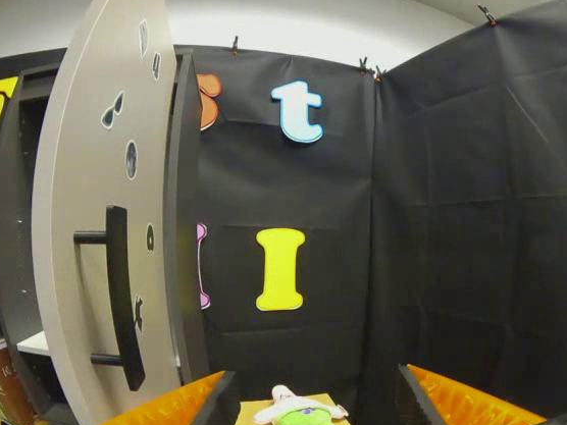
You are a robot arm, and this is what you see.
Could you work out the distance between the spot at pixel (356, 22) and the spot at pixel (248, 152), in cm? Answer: 109.2cm
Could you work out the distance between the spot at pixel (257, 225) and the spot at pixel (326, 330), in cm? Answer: 52.6cm
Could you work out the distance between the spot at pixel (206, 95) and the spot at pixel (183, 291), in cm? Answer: 82.4cm
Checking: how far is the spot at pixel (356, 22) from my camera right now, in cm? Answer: 144.2cm
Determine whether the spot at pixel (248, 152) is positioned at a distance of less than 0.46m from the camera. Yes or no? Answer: no
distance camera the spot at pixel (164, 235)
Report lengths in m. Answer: 0.504m
